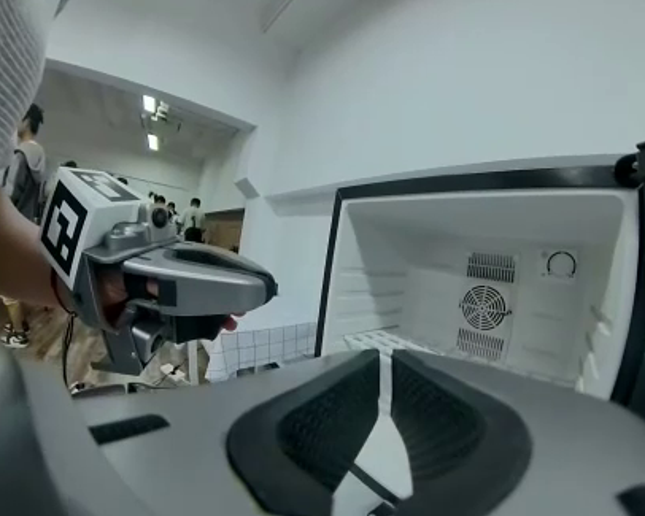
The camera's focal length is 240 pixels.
Seen from the camera, the spot at pixel (574, 129) lies at a depth of 41.3 cm.
In this image, the depth of the spot at pixel (542, 194) is roughly 15.1 cm.
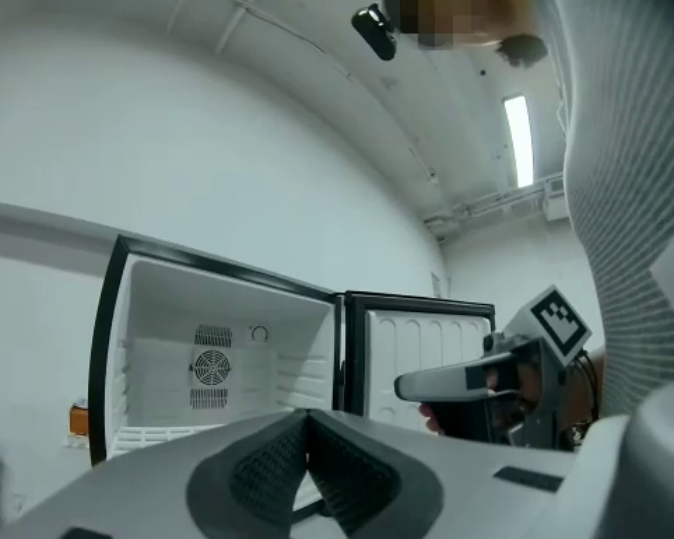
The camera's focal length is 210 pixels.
Seen from the camera, the spot at pixel (304, 357) lies at a depth of 44.7 cm.
In this image, the depth of the spot at pixel (402, 360) is roughly 40.5 cm.
